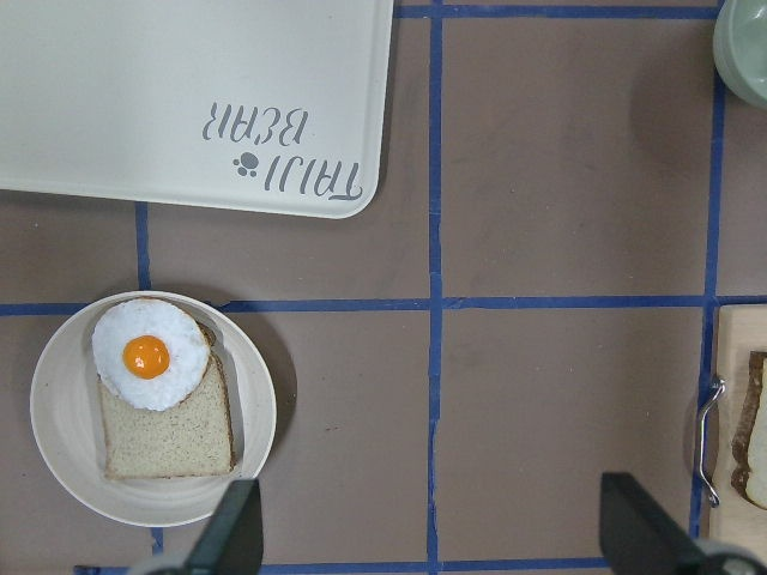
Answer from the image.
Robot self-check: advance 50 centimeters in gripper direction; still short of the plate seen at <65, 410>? No
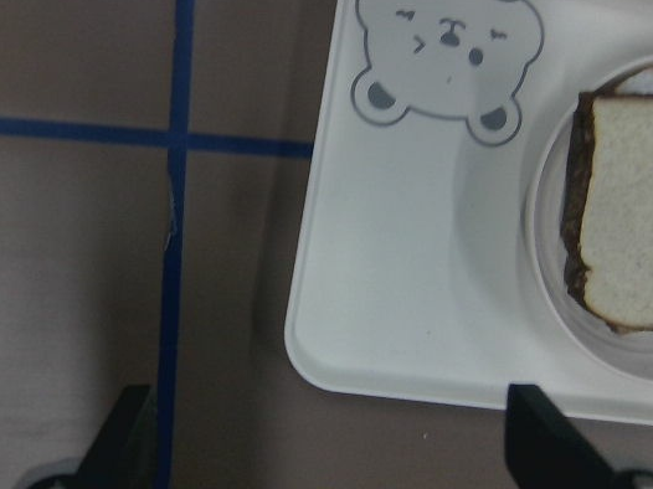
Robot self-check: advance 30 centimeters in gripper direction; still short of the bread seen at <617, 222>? No
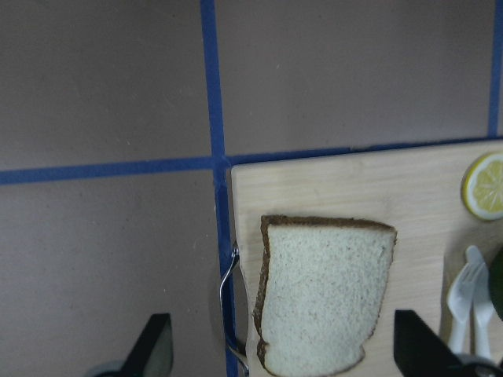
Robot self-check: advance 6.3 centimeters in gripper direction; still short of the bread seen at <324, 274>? Yes
